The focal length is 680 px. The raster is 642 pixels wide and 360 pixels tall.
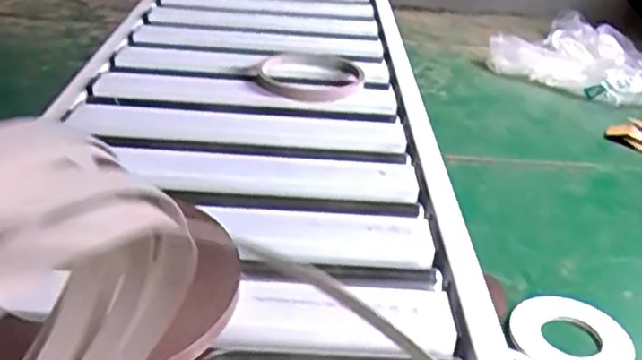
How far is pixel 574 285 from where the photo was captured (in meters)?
2.36

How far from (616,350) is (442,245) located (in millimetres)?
1342

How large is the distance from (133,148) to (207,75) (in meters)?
0.34

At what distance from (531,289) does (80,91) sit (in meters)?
1.60

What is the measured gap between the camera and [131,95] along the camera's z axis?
1.25 meters

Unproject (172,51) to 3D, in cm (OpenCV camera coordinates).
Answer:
(-32.1, -27.8, 146.4)

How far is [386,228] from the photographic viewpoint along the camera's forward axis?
950 mm

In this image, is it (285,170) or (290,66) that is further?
(290,66)

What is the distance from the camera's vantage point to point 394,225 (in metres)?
0.96

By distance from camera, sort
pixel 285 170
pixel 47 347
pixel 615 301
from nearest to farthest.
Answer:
pixel 47 347, pixel 285 170, pixel 615 301

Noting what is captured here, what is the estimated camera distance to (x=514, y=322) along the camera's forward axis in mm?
2132

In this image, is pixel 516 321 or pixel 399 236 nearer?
pixel 399 236

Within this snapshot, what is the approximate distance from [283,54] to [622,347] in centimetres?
136.7

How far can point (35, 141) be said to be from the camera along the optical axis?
1.086 feet

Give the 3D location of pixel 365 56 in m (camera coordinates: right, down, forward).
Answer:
(0.101, -0.280, 1.535)

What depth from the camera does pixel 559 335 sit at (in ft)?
6.82

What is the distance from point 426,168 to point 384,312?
15.16 inches

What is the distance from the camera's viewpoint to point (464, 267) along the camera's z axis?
3.071 ft

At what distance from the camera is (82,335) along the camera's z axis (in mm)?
565

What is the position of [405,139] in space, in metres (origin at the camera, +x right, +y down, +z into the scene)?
(0.156, -0.075, 1.244)

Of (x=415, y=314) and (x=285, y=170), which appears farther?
(x=285, y=170)

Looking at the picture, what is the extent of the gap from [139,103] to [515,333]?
1.42m

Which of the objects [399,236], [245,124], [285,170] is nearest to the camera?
[399,236]
